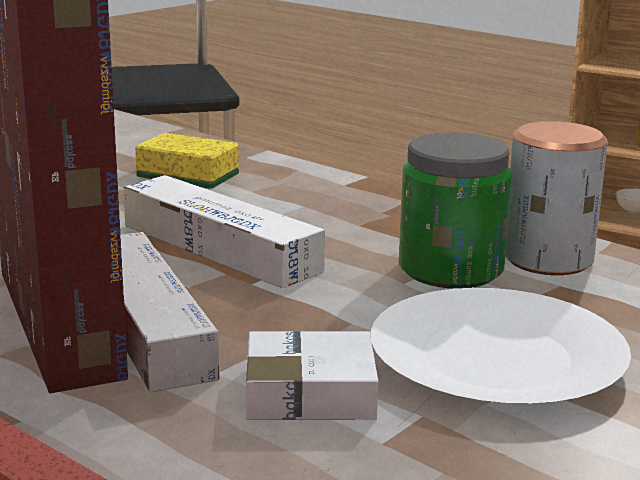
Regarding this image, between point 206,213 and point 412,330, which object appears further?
point 206,213

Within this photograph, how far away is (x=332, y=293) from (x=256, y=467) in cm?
24.7

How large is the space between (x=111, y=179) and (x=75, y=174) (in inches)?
0.86

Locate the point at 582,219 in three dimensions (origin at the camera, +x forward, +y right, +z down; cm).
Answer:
(87.2, 20.7, -1.6)

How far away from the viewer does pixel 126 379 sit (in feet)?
2.347

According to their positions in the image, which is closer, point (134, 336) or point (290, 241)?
point (134, 336)

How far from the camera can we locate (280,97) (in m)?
4.589

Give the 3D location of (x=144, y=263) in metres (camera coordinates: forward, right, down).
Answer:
(0.806, -0.128, 0.017)

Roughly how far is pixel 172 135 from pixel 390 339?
47.0cm

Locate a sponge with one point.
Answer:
(188, 159)

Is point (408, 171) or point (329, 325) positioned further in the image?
point (408, 171)

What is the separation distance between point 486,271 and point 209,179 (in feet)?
1.091

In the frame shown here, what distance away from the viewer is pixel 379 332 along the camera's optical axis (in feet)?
2.473

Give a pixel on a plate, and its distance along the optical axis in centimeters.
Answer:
(500,345), 76.2 centimeters

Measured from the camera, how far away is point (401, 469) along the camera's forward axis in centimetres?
62.4

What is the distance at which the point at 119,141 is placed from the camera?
4.029 ft

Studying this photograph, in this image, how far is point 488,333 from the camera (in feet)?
2.558

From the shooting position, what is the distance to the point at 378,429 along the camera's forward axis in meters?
0.664

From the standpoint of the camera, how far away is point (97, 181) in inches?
26.06
